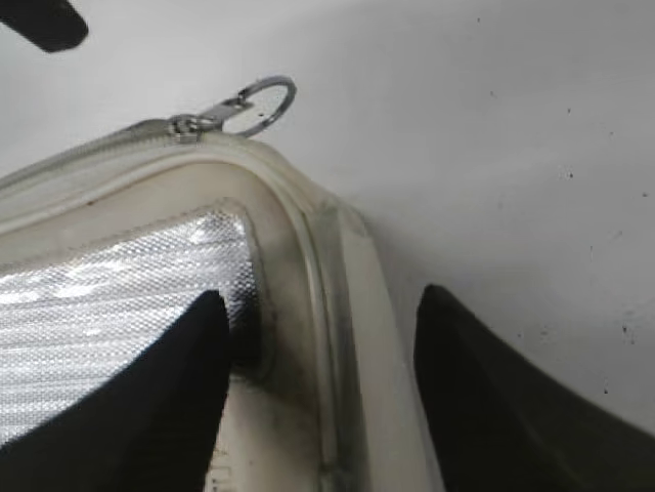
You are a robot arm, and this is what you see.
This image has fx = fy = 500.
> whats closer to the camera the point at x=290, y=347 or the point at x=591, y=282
the point at x=290, y=347
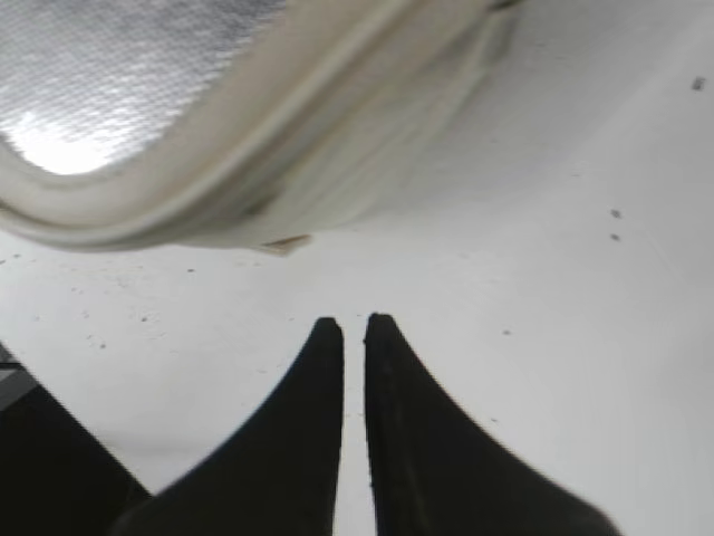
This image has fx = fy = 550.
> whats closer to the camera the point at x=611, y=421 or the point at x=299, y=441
the point at x=299, y=441
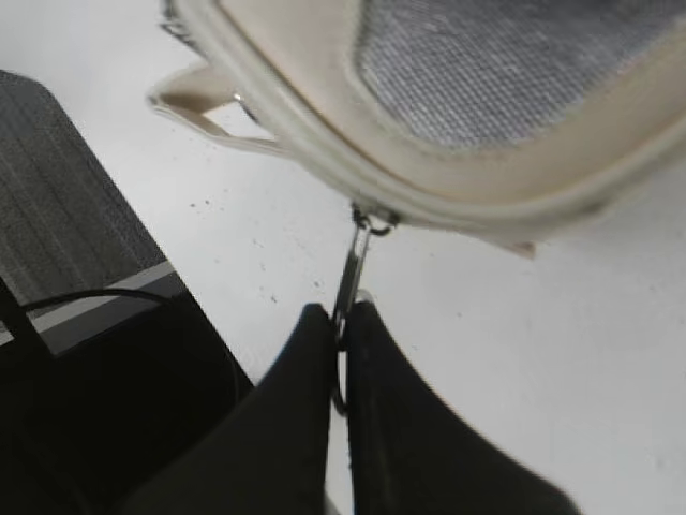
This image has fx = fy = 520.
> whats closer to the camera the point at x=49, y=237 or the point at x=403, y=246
the point at x=403, y=246
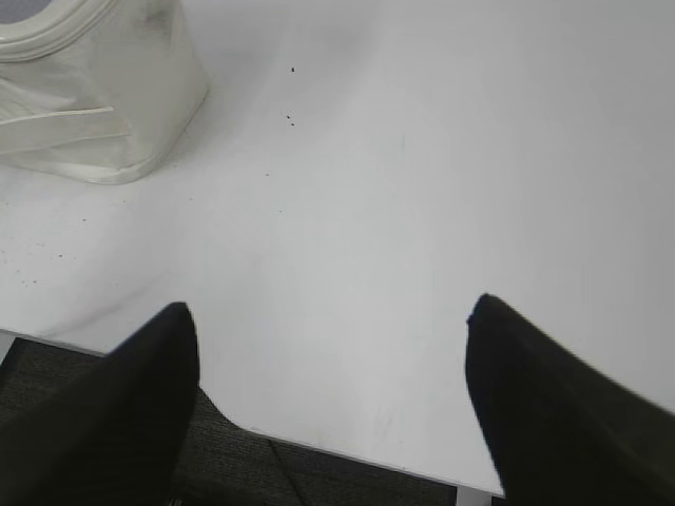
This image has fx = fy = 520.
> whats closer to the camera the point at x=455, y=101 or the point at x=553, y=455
the point at x=553, y=455
